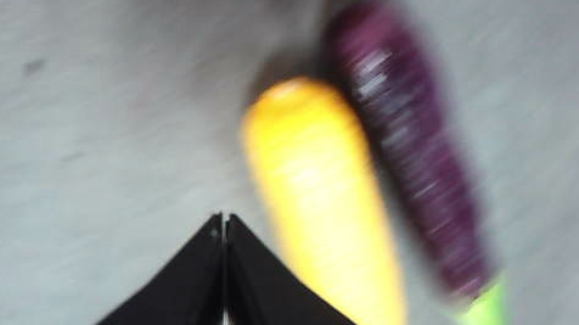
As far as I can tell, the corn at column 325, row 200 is 0.22 meters from the camera.
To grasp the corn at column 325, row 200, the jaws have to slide right.
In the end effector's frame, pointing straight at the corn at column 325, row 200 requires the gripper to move down.
